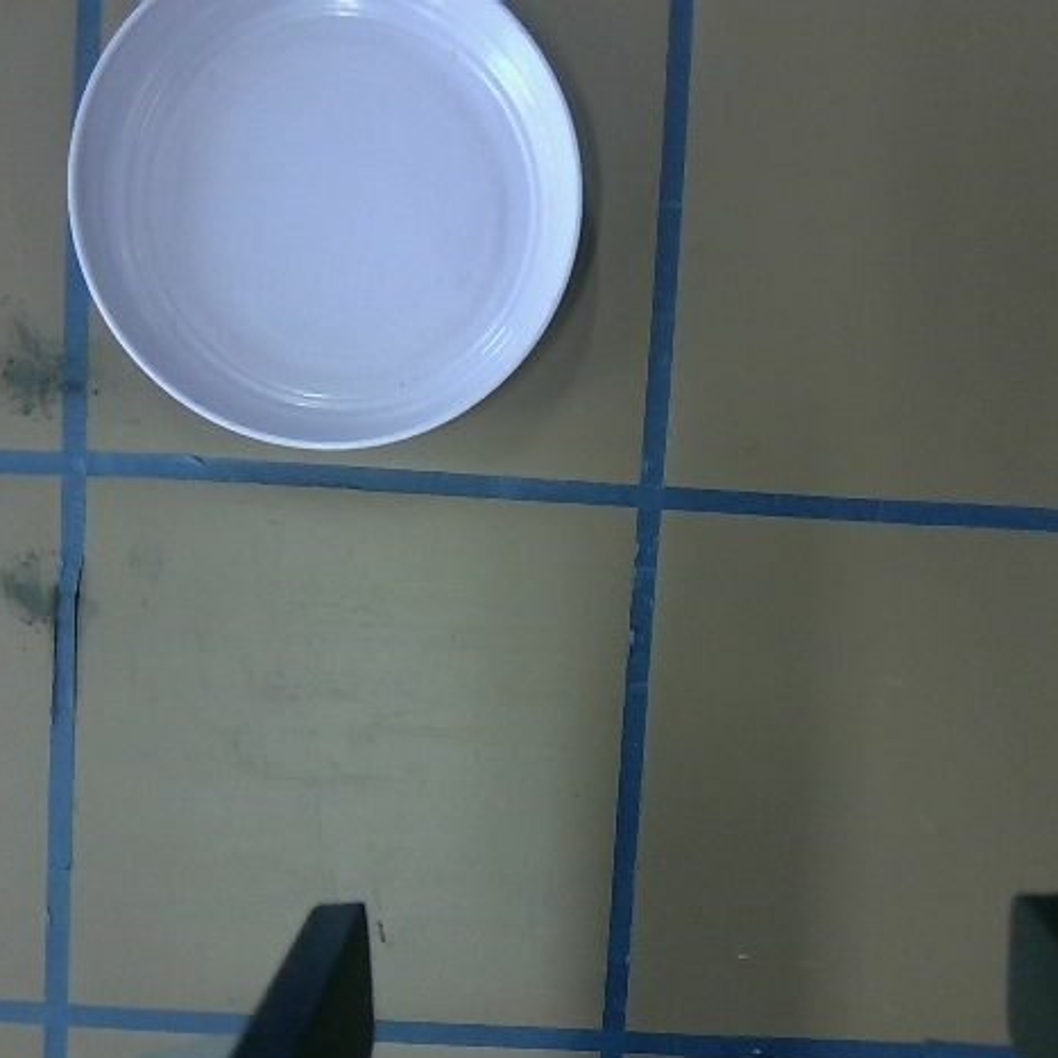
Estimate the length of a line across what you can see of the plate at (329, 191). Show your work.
Physical size ≈ 19.5 cm
Edges: (71, 224), (578, 224)
Size in pixels = 578 - 71 = 507 px
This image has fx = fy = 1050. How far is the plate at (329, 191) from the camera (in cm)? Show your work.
Distance = focal length * physical size / size in pixels = 1050 * 19.5 / 507 = 40.4 cm
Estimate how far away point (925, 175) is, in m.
0.435
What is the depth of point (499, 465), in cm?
43.8
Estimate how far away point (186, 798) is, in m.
0.444
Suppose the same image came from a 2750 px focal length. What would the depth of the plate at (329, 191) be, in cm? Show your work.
Distance = focal length * physical size / size in pixels = 2750 * 19.5 / 507 = 105.8 cm
